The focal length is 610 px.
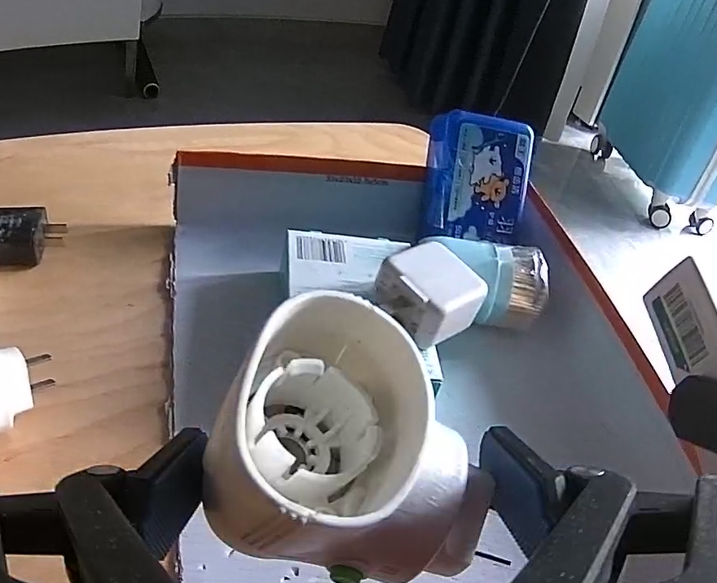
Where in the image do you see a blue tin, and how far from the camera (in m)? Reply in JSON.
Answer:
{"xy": [477, 186], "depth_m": 0.345}

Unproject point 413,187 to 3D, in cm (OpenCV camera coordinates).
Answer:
(3.4, -6.3, 36.8)

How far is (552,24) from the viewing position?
1151 millimetres

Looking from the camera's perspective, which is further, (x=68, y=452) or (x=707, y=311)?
(x=68, y=452)

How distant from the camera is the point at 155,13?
1174 mm

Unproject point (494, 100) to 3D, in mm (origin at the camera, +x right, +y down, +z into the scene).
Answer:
(284, -400, 1214)

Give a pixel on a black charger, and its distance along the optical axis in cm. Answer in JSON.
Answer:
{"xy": [12, 236], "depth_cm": 29.2}

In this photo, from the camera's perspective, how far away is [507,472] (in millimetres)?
123

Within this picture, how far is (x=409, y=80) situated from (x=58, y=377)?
1.368 metres

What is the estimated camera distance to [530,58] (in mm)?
1214

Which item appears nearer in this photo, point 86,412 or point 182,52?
point 86,412

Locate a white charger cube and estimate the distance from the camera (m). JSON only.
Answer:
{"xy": [432, 292], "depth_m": 0.260}

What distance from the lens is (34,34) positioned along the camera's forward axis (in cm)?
95.4

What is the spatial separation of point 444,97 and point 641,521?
1.395 m

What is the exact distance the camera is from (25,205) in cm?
34.0

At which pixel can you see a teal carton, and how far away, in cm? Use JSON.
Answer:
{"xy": [334, 259], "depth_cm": 30.5}

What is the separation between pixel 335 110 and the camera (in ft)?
4.466

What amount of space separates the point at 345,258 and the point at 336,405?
0.610ft

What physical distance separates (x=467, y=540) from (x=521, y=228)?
0.279m

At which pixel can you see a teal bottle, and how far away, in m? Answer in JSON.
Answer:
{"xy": [513, 284], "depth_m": 0.309}

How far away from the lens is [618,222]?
4.207 ft

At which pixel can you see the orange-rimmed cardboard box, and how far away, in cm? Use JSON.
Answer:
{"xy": [587, 276], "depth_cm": 32.5}

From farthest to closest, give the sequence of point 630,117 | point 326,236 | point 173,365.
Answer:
point 630,117, point 326,236, point 173,365
